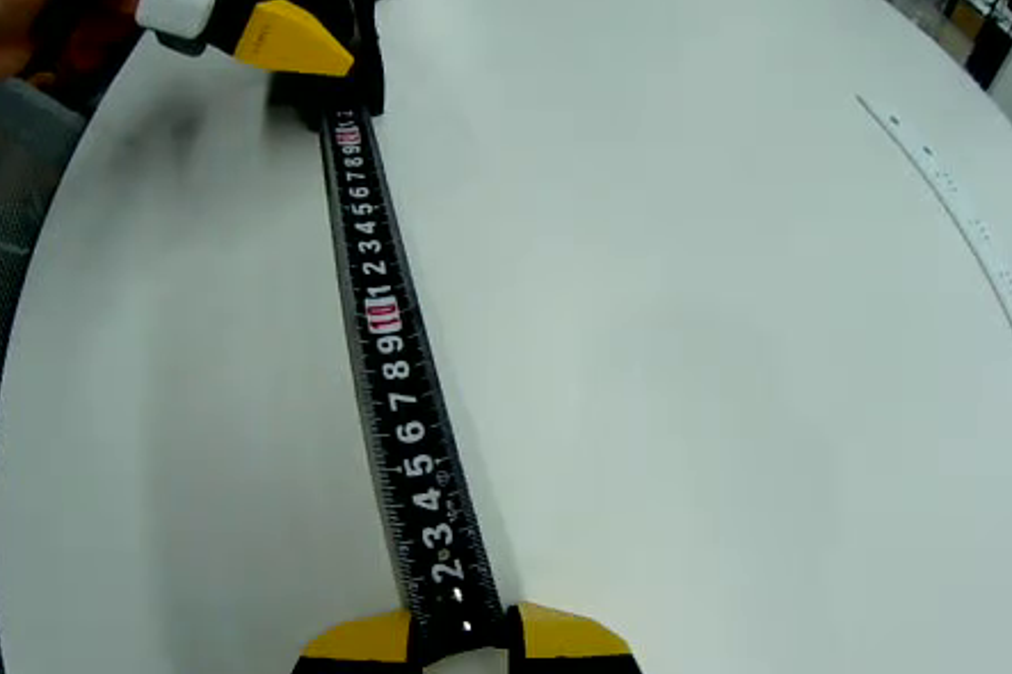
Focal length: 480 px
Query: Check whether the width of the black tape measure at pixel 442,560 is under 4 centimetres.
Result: yes
